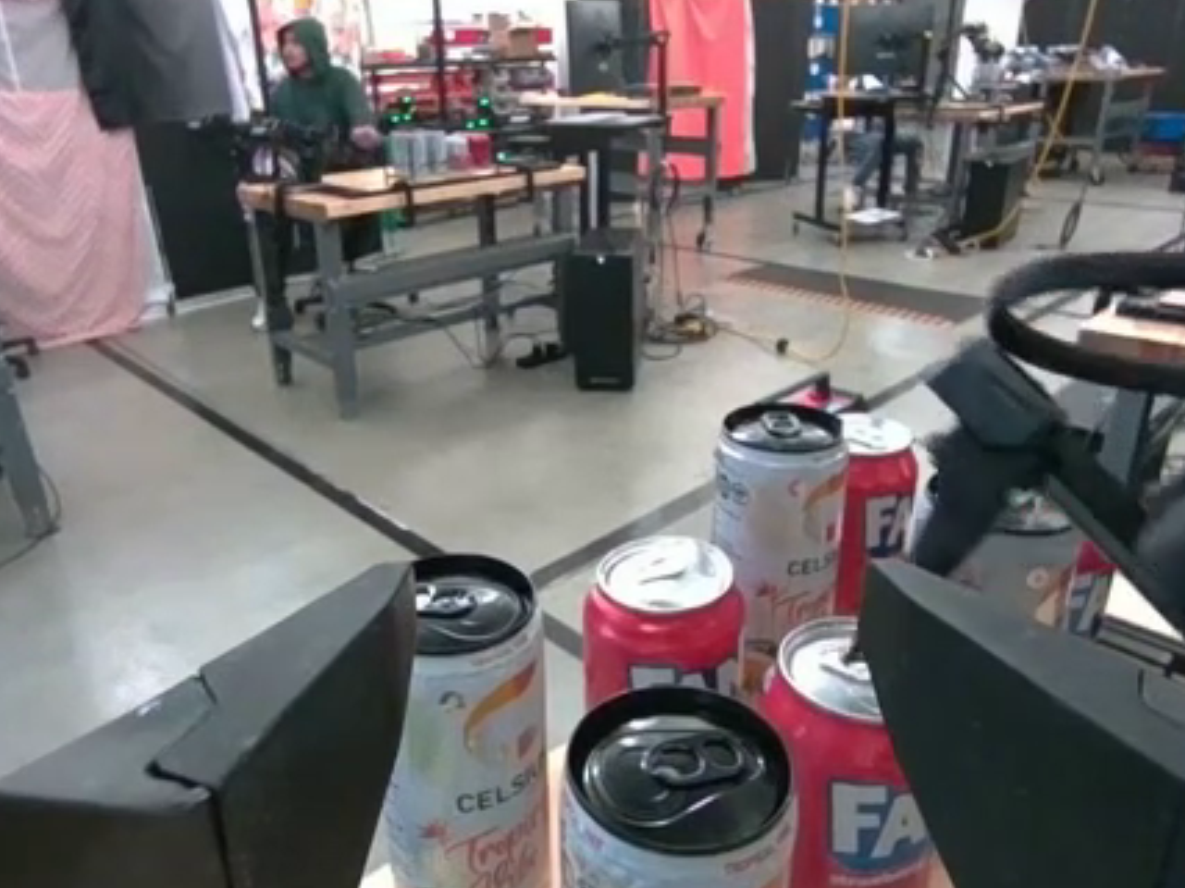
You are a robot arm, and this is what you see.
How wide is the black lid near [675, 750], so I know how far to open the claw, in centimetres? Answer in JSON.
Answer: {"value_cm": 5.2}
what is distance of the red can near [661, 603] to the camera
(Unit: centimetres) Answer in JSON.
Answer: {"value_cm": 33.6}
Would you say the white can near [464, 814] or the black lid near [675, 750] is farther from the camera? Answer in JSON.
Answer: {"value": "white can"}
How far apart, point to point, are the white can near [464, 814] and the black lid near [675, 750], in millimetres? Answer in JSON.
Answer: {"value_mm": 91}
